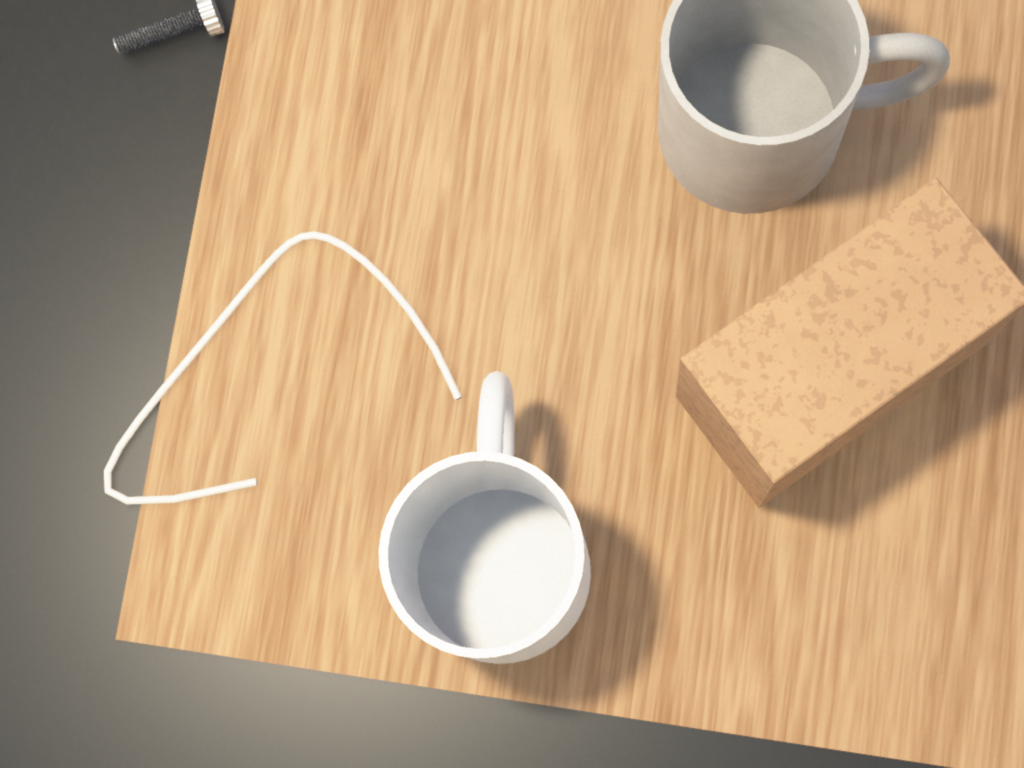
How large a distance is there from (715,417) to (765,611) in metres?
0.09

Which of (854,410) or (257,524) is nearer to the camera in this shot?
(854,410)

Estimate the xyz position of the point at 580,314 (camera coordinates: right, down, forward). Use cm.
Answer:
(2.9, -2.9, 71.3)

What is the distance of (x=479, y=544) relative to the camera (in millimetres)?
694

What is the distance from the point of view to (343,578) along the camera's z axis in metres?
0.70

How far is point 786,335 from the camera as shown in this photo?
62.3 cm

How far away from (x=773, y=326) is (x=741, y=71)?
0.15m

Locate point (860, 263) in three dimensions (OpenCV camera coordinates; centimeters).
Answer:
(12.8, -4.4, 62.6)

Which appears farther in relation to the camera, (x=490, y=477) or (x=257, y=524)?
(x=257, y=524)

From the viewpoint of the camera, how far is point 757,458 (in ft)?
2.02

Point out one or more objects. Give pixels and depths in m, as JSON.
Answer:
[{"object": "bolt", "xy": [173, 27], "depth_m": 0.738}]

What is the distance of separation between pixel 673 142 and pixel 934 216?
112 millimetres

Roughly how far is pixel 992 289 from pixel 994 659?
15.4 centimetres

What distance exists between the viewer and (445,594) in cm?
69.1

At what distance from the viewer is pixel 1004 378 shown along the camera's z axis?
27.37 inches

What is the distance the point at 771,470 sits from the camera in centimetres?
61.4

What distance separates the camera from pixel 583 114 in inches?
28.69

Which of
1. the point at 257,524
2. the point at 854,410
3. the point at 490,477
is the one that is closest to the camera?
the point at 854,410
